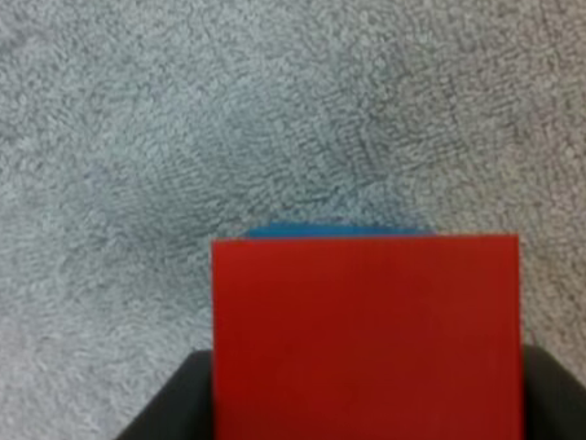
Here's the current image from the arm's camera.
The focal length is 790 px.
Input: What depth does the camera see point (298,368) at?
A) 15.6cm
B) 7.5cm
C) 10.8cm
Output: C
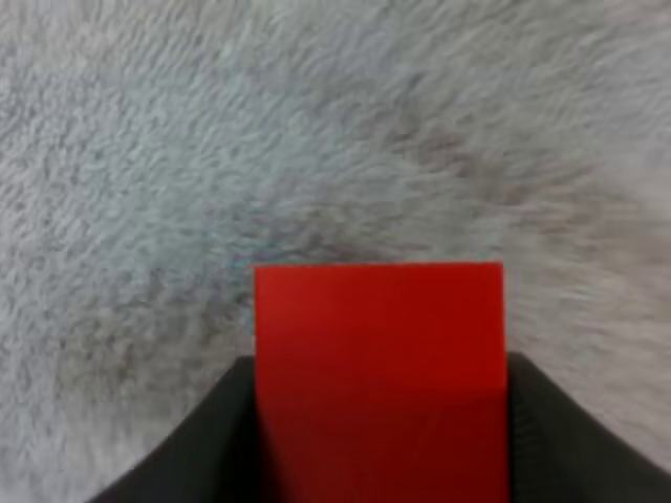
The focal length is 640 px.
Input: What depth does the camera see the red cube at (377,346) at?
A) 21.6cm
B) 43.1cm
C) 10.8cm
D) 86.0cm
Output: C
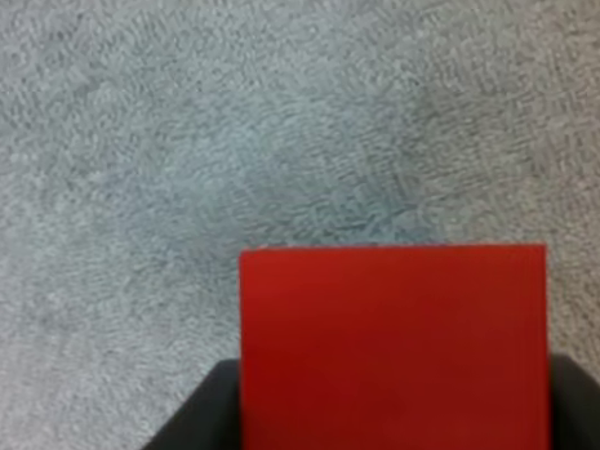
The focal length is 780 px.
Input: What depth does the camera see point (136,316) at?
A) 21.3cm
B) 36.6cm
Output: A
